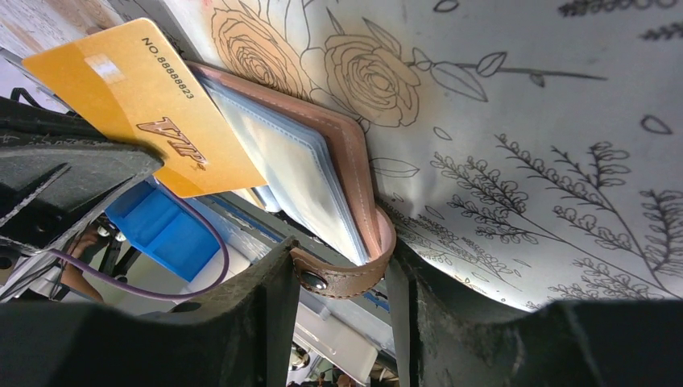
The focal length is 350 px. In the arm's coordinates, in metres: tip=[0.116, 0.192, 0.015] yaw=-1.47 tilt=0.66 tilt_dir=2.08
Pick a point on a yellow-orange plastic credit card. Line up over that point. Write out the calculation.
Yellow-orange plastic credit card: pixel (117, 72)
Going straight down, the gripper lands at: (344, 238)
Error right in the image ≈ -0.088 m
Error up in the image ≈ 0.054 m
Image right, in the arm's axes = (cos(yaw), sin(yaw)) = (cos(-1.47), sin(-1.47)) = (0.101, -0.995)
Image up, in the arm's axes = (-sin(yaw), cos(yaw)) = (0.995, 0.101)
Move = error right × image right + error up × image up = -0.088 × (0.101, -0.995) + 0.054 × (0.995, 0.101) = (0.045, 0.093) m
New position = tip + move = (0.116, 0.192) + (0.045, 0.093) = (0.161, 0.285) m
Distance to move = √(0.045² + 0.093²) = 0.103 m
Lined up before moving (within 0.02 m)? 0.103 ≥ 0.02, so no
